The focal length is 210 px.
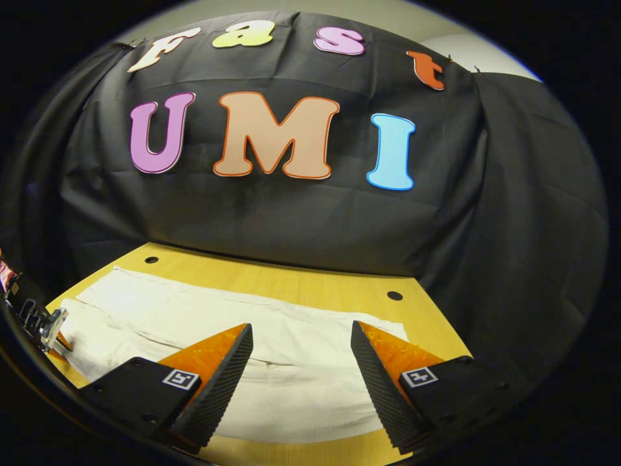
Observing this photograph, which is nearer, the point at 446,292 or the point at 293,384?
the point at 293,384

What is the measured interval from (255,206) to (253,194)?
0.045 m

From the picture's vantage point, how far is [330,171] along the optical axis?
637 mm

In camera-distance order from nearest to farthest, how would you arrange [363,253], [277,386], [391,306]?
[277,386]
[391,306]
[363,253]

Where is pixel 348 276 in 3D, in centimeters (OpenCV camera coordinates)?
(13.8, 17.5, 71.8)

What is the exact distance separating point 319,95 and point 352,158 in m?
0.273

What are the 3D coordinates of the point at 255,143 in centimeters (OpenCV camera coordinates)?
(-17.0, -32.2, 58.6)

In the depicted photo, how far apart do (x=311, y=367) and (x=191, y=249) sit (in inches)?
27.70

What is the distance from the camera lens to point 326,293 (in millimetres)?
602

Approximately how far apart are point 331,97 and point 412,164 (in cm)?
37.4

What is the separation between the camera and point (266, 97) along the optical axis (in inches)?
20.90

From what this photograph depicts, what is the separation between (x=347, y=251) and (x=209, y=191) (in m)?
0.530

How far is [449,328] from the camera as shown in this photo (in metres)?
0.436

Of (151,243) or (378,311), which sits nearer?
(378,311)

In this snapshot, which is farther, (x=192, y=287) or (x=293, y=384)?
(x=192, y=287)

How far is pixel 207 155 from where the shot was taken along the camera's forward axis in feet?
1.921

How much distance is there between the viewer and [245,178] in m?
0.634

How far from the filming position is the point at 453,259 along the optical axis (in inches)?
27.55

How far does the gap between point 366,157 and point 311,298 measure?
526mm

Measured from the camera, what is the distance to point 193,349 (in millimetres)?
91

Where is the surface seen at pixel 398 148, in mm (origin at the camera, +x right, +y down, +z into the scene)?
(302, -326, 611)

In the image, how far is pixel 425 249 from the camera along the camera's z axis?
0.705 meters

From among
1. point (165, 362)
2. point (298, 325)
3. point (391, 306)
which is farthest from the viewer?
point (391, 306)
